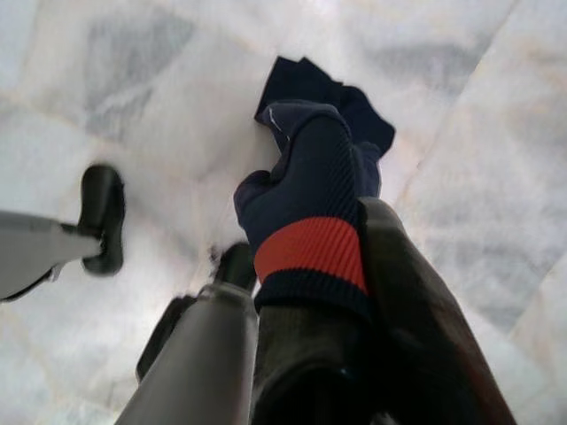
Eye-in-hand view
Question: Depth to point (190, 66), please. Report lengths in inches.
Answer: about 24.1 inches

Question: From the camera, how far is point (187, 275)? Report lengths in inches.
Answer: about 25.4 inches

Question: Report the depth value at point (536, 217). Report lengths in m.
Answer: about 0.680 meters

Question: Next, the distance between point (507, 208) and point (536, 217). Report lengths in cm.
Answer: about 6.3 centimeters

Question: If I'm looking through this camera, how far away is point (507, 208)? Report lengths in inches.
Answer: about 26.4 inches

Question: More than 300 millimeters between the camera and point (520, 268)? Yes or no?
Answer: yes

